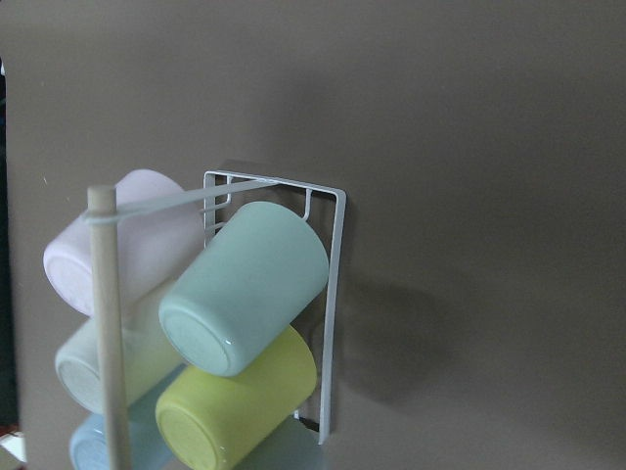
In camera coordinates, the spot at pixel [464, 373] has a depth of 13.3 in.
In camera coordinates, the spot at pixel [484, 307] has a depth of 12.6 in.
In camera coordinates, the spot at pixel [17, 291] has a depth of 24.2 in.
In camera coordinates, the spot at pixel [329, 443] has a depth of 16.3 in.
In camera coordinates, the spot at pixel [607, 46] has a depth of 10.0 in.
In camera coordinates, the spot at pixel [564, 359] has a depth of 11.9 in.
